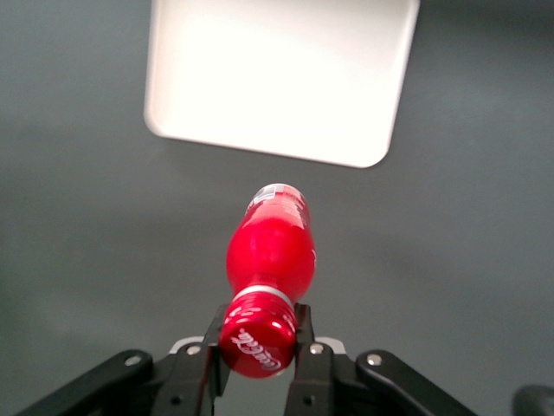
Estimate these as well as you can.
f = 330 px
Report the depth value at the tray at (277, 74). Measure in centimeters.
51
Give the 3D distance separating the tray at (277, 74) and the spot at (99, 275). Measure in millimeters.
464
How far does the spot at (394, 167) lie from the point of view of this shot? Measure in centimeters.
53
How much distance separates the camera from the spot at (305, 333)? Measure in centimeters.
12
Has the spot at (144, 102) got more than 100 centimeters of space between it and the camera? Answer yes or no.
no
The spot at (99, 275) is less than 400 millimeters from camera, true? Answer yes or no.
no
